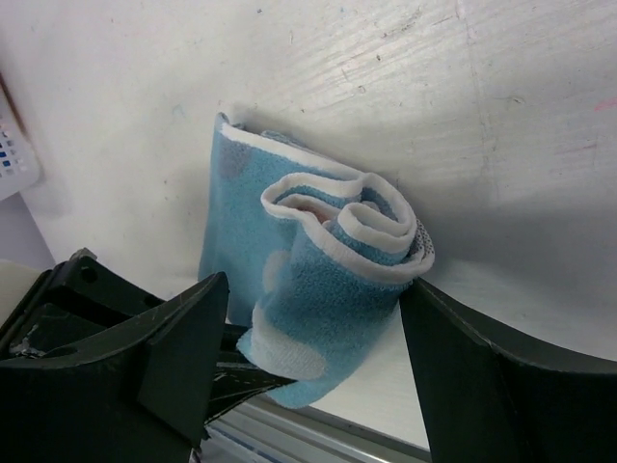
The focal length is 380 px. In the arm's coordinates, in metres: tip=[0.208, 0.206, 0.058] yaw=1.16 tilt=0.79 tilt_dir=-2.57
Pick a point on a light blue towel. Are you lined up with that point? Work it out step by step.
Light blue towel: pixel (318, 243)
Where the gripper would land if it went straight down: (312, 283)
Gap right in the image ≈ 0.009 m
Gap up in the image ≈ 0.022 m
Image right, in the arm's axes = (cos(yaw), sin(yaw)) = (cos(1.16), sin(1.16)) = (0.399, 0.917)
Image up, in the arm's axes = (-sin(yaw), cos(yaw)) = (-0.917, 0.399)
Move = gap right · image right + gap up · image up = 0.009 · (0.399, 0.917) + 0.022 · (-0.917, 0.399) = (-0.017, 0.017) m
Goal = tip + move = (0.208, 0.206) + (-0.017, 0.017) = (0.191, 0.223) m
Length of the move = √((-0.017)² + 0.017²) = 0.024 m
Lined up (within 0.02 m)? 0.024 ≥ 0.02, so no
